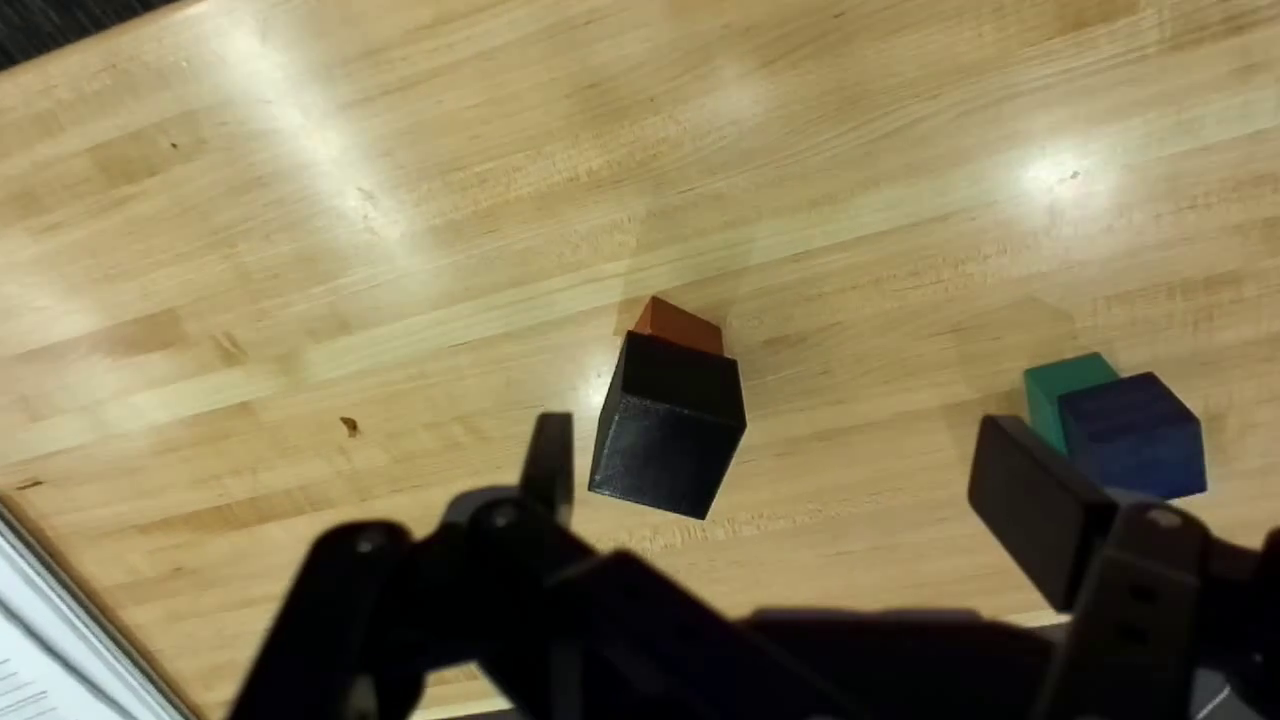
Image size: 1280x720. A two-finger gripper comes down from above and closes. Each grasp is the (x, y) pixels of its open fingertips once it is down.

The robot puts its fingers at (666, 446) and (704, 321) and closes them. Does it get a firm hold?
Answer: No

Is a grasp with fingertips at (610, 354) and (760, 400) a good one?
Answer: Yes

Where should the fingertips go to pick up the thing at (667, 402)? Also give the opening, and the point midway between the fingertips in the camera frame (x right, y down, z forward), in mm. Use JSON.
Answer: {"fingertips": [[591, 404], [743, 447]], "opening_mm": 88, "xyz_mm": [15, 36, 405]}

